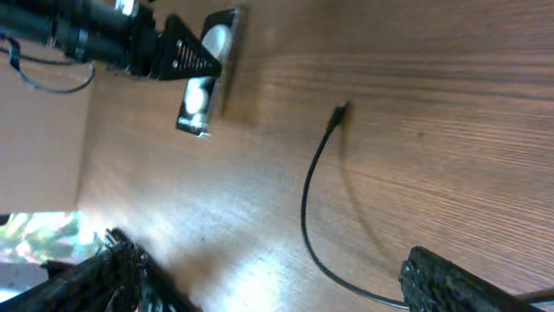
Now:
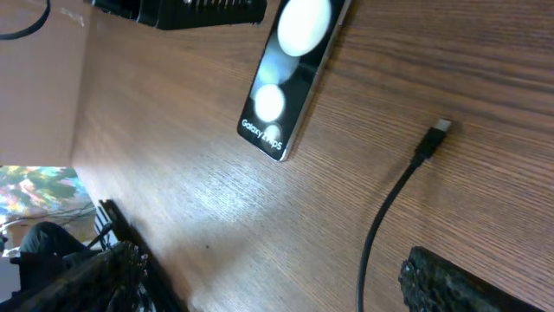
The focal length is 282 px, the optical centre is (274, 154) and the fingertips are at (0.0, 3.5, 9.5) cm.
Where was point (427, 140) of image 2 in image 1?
[334, 115]
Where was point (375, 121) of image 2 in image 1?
[306, 112]
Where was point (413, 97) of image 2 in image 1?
[326, 91]
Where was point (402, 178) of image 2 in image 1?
[322, 142]
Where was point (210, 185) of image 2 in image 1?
[202, 189]
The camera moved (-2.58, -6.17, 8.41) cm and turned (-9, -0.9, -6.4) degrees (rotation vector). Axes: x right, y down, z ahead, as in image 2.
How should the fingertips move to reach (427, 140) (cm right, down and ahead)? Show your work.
Match in image 1: (334, 115)
Lens distortion: small
With the camera's turn undone = (334, 115) rotated by (9, 0.9, 6.4) degrees = (347, 76)
Parallax in x = 347 − 427 = -80 px
Pixels from centre = 347 − 274 = 73 px
Depth = (focal length × move right − pixels from centre × move ahead) / parallax = (282 × (-2.58) − 73 × 8.41) / (-80) = (-727.56 − 613.93) / (-80) = -1341.49 / (-80) = 16.8 cm
Right of the camera = (x − centre x) × depth / focal length = (427 − 274) × 16.8 / 282 = 9.1 cm
Down from the camera = (y − centre y) × depth / focal length = (140 − 154) × 16.8 / 282 = -0.8 cm
Offset = (right, down, depth) − fingertips = (9.1, -0.8, 16.8) − (0.0, 3.5, 9.5) = (9.1, -4.3, 7.3) cm
Between the fingers? no
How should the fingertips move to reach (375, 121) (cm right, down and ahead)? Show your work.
Match in image 1: (306, 112)
Lens distortion: small
With the camera's turn undone = (306, 112) rotated by (9, 0.9, 6.4) degrees = (319, 70)
Parallax in x = 319 − 375 = -56 px
Pixels from centre = 319 − 274 = 45 px
Depth = (focal length × move right − pixels from centre × move ahead) / parallax = (282 × (-2.58) − 45 × 8.41) / (-56) = (-727.56 − 378.45) / (-56) = -1106.01 / (-56) = 19.8 cm
Right of the camera = (x − centre x) × depth / focal length = (375 − 274) × 19.8 / 282 = 7.1 cm
Down from the camera = (y − centre y) × depth / focal length = (121 − 154) × 19.8 / 282 = -2.3 cm
Offset = (right, down, depth) − fingertips = (7.1, -2.3, 19.8) − (0.0, 3.5, 9.5) = (7.1, -5.8, 10.3) cm
Between the fingers? no
